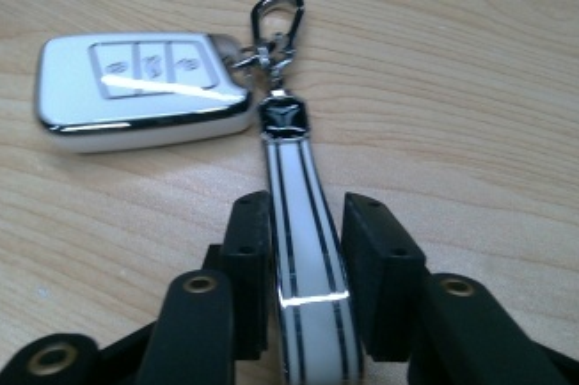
Looking at this picture, how long is the fob?
(A) 6.5 cm
(B) 14.1 cm
(A) 6.5 cm

What's the depth of the fob in this frame?
(A) 11.8 cm
(B) 19.1 cm
(C) 30.7 cm
(A) 11.8 cm

